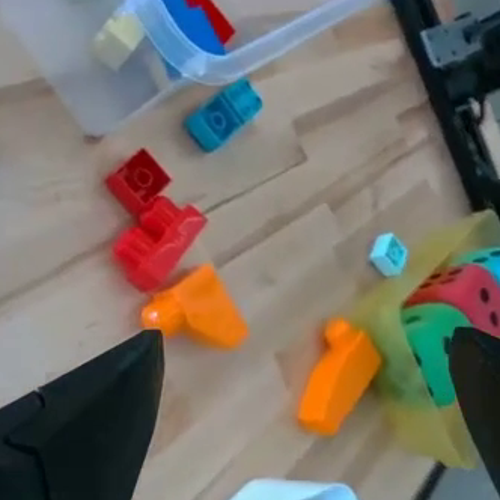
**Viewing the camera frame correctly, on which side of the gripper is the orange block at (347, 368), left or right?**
right

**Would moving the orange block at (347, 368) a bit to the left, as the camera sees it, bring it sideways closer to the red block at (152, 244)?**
yes

